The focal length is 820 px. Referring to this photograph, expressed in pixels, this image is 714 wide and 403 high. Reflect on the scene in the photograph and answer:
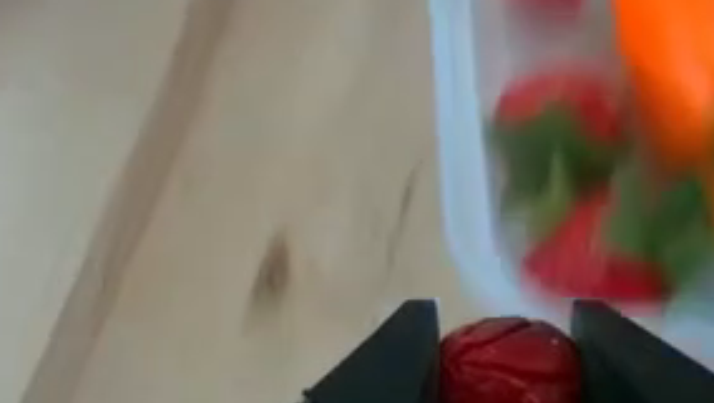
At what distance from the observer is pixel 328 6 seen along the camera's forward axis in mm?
249

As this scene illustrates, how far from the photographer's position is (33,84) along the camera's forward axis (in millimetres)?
242

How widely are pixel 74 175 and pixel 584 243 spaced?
0.137m

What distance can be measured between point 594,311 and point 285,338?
0.114 metres

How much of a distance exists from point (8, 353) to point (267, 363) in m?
0.063

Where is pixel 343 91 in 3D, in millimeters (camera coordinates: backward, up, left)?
(-234, 31, 3)

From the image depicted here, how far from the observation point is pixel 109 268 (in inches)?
8.40

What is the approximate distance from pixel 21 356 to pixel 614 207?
145 millimetres

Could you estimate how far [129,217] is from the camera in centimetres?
22.0

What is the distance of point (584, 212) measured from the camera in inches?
7.06

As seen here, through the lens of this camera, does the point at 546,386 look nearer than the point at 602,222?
Yes

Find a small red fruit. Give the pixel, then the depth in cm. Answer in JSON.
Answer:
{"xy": [511, 401], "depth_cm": 9.3}

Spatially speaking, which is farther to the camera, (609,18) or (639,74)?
(609,18)

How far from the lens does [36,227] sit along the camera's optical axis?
0.722 feet

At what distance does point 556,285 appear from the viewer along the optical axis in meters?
0.177

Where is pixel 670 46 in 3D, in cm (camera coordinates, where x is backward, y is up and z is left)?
(-19.1, 3.8, -7.6)

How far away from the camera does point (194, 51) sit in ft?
0.801

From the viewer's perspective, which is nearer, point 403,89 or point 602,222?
point 602,222
